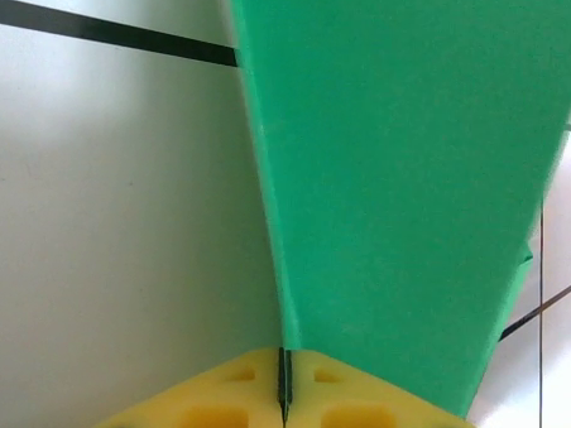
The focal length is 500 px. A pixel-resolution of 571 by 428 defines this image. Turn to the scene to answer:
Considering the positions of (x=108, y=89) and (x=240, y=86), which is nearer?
(x=108, y=89)

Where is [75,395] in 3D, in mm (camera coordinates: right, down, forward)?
(-35, 30, 84)

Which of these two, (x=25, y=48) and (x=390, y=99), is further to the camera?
(x=390, y=99)

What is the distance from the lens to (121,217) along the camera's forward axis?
0.291 feet

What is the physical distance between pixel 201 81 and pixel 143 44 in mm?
14

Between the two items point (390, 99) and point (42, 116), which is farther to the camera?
point (390, 99)

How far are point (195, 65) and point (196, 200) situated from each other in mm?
27

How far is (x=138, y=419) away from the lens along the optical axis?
0.224 feet

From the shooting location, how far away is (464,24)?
0.097 metres

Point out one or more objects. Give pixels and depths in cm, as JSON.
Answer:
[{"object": "green paper", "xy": [406, 166], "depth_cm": 10.3}]

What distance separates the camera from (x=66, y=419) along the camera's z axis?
0.083m

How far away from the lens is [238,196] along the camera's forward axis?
0.356 ft

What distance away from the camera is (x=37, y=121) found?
0.252 ft

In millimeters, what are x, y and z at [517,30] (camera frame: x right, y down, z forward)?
(46, -36, 97)

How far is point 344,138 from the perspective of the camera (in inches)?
4.03

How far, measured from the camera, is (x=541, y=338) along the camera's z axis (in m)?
0.275

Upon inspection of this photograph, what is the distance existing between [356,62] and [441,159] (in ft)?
0.087

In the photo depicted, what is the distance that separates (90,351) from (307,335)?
0.047 metres
